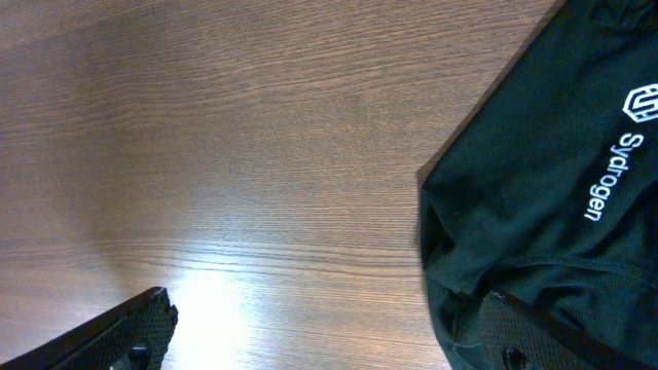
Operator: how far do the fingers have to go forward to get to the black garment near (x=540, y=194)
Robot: roughly 14.9 cm
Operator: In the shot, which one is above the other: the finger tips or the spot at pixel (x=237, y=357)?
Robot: the finger tips
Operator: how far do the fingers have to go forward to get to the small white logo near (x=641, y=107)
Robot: roughly 14.5 cm
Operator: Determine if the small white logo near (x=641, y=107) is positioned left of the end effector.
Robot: no
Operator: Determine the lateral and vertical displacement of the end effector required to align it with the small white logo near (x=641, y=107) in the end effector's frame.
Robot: right 20.3 cm, then up 2.7 cm
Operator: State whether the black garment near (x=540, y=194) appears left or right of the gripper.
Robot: right
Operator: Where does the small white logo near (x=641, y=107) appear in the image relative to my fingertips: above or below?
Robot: above
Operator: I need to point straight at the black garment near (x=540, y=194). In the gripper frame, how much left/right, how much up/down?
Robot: right 15.8 cm, then down 3.8 cm
